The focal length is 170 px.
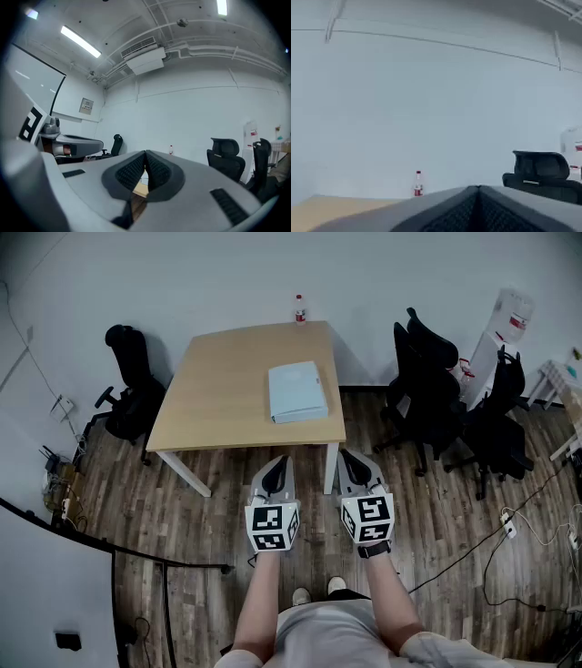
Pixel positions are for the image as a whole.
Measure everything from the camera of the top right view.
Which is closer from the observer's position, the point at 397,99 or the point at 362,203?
the point at 362,203

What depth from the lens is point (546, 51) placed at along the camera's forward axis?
74.93 inches

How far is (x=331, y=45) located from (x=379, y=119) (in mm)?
836

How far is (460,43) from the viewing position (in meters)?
1.67

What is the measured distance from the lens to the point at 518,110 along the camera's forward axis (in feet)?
5.44

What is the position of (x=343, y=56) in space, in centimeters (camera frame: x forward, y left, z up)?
(145.0, 84.7, 50.6)

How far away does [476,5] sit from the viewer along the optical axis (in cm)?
181.6

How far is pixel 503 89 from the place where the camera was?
1667 millimetres

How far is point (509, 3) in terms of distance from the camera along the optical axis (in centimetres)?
192.7

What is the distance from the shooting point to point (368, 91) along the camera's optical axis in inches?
56.82

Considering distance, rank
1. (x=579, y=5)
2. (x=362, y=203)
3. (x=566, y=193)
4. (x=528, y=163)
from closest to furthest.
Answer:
(x=566, y=193) < (x=528, y=163) < (x=362, y=203) < (x=579, y=5)

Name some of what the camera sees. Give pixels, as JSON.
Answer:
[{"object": "table", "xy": [291, 224]}]

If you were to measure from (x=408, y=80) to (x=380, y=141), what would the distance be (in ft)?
1.86

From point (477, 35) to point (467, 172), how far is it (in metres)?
1.45

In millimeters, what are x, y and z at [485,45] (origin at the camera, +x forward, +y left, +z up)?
(1722, -517, 784)

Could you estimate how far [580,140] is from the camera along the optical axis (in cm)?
147.0

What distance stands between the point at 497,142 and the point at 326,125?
149.7 centimetres

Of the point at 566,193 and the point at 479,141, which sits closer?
the point at 566,193
